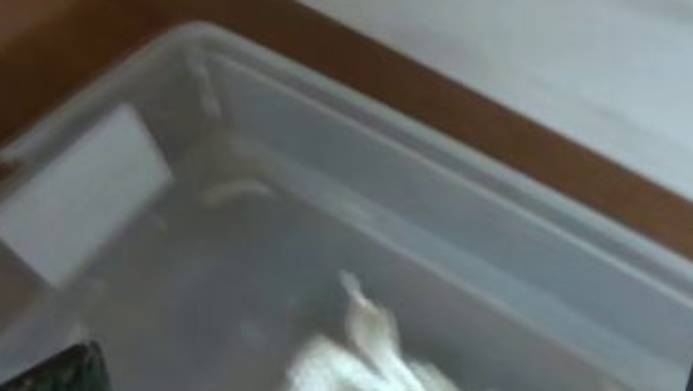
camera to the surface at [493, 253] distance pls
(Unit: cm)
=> Close to 32.4 centimetres.
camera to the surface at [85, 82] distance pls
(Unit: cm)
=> Close to 44.7 centimetres.
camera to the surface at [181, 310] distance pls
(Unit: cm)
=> Close to 33.3 centimetres.
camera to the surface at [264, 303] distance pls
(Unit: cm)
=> Close to 33.2 centimetres.
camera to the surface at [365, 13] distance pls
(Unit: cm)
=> Close to 42.6 centimetres.
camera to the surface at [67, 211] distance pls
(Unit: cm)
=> Close to 30.2 centimetres.
